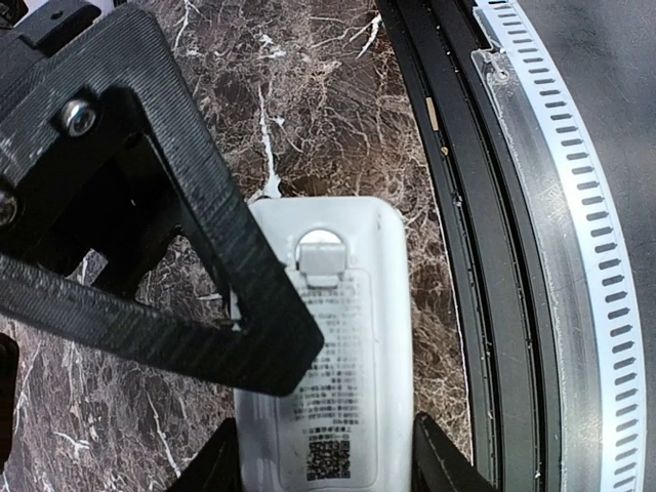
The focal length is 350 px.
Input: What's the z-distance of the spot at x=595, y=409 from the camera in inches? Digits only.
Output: 6.2
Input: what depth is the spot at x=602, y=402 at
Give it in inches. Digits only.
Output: 6.2
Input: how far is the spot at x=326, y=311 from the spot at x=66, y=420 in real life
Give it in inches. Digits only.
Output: 14.7
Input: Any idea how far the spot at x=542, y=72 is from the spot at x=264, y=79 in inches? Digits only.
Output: 9.1
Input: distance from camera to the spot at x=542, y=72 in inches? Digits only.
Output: 8.3
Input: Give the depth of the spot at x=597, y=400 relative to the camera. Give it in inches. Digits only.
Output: 6.2
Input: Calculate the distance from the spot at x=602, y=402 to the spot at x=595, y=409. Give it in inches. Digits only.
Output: 0.3
